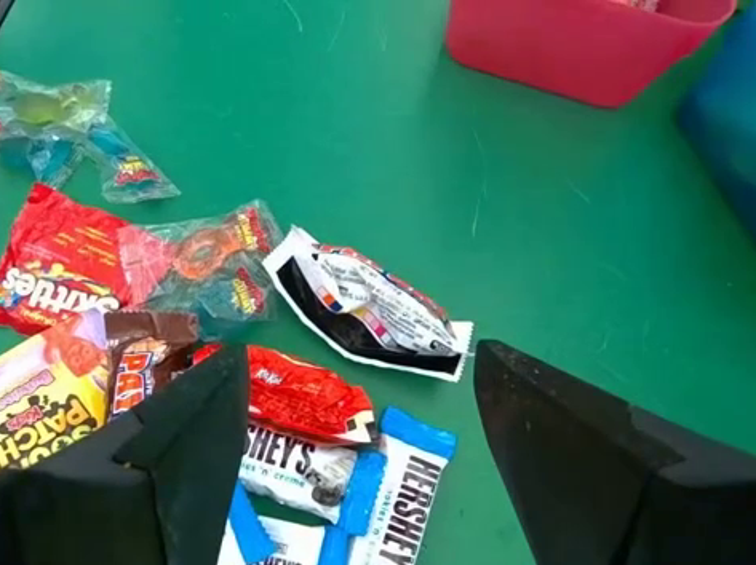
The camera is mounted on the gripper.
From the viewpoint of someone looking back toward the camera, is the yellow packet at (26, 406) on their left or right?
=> right
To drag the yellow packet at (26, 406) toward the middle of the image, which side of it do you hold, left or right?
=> right
